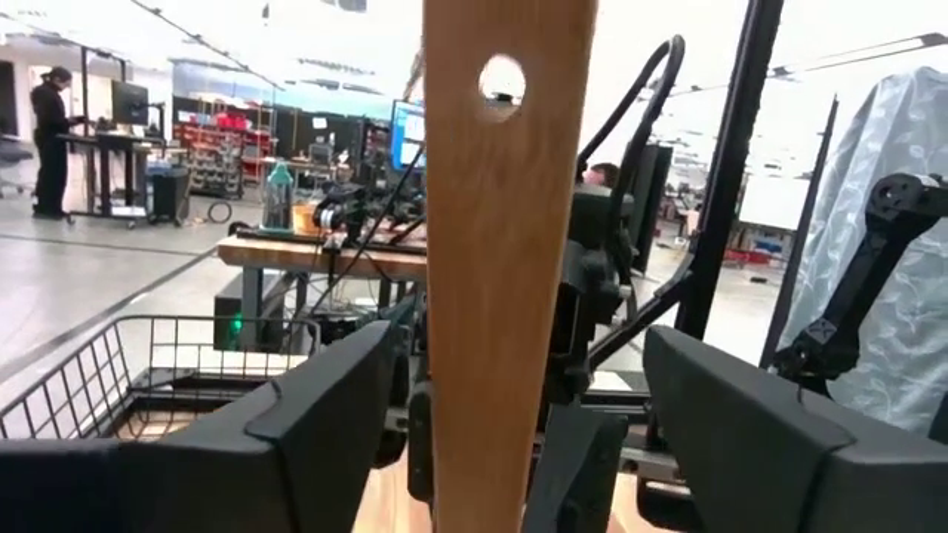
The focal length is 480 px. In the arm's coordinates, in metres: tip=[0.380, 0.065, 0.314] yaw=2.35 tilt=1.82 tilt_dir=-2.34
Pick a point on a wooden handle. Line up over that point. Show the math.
Wooden handle: at (501, 162)
Spot straight below the gripper: (509, 477)
Offset right in the picture ≈ -0.010 m
Offset up in the picture ≈ -0.027 m (measured parallel to the ground, though from here the point appears above the landing spot)
Picture right, in the arm's axes = (cos(yaw), sin(yaw)) = (cos(2.35), sin(2.35)) = (-0.703, 0.711)
Picture up, in the arm's axes = (-sin(yaw), cos(yaw)) = (-0.711, -0.703)
Move = offset right · picture right + offset up · picture up = -0.010 · (-0.703, 0.711) + (-0.027) · (-0.711, -0.703) = (0.026, 0.012) m
Goal = tip + move = (0.380, 0.065) + (0.026, 0.012) = (0.406, 0.077) m
Length of the move = √(0.026² + 0.012²) = 0.029 m
Lined up to begin with (within 0.02 m)? 0.029 ≥ 0.02, so no
